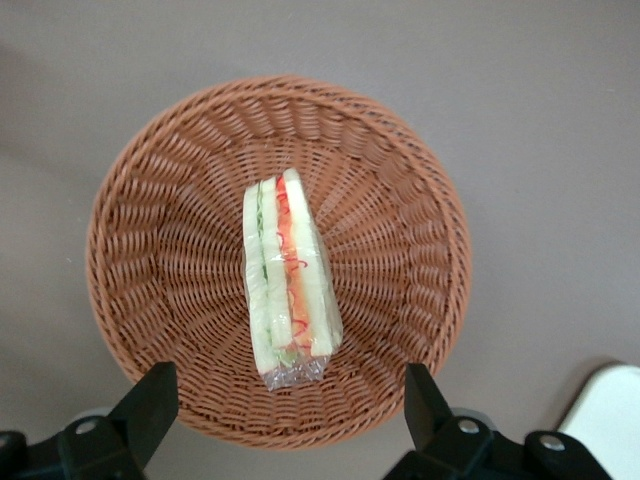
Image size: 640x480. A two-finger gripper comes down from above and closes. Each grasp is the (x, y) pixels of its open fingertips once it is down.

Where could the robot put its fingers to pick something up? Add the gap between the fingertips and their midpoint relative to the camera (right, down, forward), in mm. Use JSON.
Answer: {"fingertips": [[226, 307], [350, 281]], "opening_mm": 82, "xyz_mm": [-22, 32, 250]}

